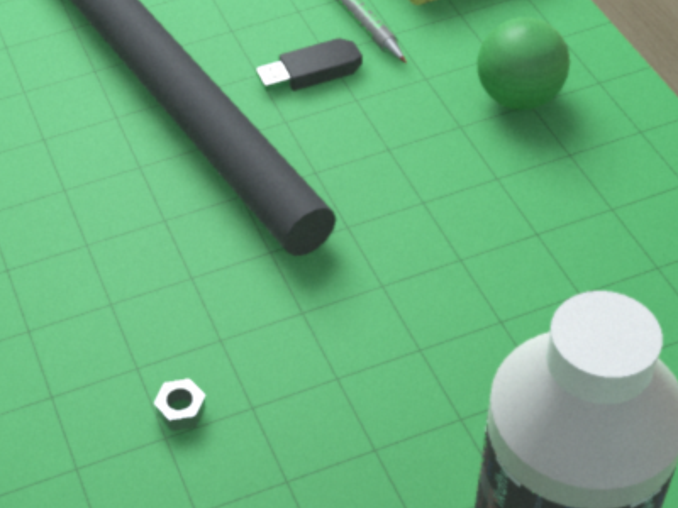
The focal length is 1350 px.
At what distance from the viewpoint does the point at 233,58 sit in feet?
2.087

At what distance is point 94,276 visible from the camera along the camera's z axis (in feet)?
1.802

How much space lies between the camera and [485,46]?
23.38 inches

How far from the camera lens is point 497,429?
406mm

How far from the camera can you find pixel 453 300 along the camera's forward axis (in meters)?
0.541

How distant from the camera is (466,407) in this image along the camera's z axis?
0.508 meters

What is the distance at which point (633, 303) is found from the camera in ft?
1.283

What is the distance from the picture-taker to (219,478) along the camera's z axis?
19.18 inches

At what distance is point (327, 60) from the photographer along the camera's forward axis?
622mm
